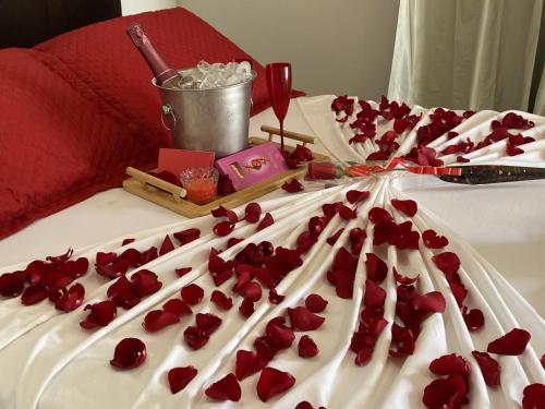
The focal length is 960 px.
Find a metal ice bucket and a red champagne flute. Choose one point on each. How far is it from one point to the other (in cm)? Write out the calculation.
Metal ice bucket: pixel (208, 116), depth ~ 209.6 cm
Red champagne flute: pixel (279, 91), depth ~ 220.0 cm
Gap in the image plane ~ 17.0 cm
Depth gap = 220.0 - 209.6 = 10.4 cm
Total distance = sqrt(gap in the image plane**2 + depth gap**2) = sqrt(17.0**2 + 10.4**2) = 19.9 cm
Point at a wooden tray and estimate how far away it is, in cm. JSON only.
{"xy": [232, 200], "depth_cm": 201.8}
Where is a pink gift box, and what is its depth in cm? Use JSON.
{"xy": [252, 165], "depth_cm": 212.7}
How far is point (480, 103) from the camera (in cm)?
300.5
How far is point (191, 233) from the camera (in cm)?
184.3
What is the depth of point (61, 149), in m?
2.12
